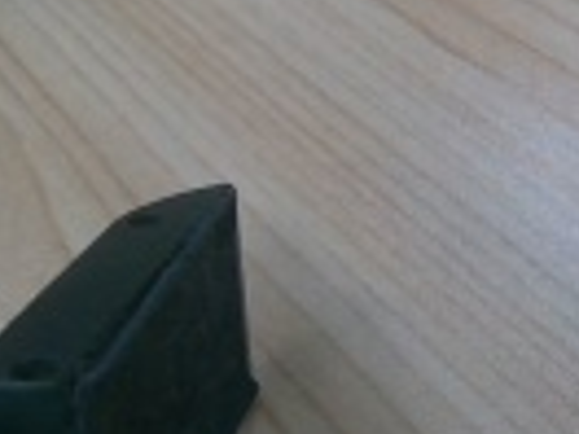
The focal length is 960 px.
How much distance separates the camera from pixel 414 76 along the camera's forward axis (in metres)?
0.13

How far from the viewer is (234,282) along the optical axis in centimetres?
8.9

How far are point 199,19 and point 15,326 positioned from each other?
0.257ft

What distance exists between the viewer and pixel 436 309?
11.5 cm

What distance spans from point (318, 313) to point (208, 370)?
36 mm

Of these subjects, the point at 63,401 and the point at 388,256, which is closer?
the point at 63,401

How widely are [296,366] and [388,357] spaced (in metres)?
0.01

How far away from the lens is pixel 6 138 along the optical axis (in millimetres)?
137

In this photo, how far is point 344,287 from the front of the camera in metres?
0.12

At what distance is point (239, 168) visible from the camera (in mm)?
129

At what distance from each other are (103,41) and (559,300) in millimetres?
74

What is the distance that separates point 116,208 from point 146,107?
0.01m

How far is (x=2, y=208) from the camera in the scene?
0.435ft

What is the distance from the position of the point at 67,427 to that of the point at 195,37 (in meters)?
0.09

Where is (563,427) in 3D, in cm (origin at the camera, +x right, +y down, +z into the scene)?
(3.1, 2.4, 10.5)

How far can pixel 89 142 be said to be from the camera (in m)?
0.14

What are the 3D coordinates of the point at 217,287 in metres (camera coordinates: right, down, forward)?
(-0.006, 0.006, 0.084)

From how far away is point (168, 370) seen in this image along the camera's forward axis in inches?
2.96

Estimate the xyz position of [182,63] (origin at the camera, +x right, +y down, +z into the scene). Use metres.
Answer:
(-0.014, -0.021, 0.138)
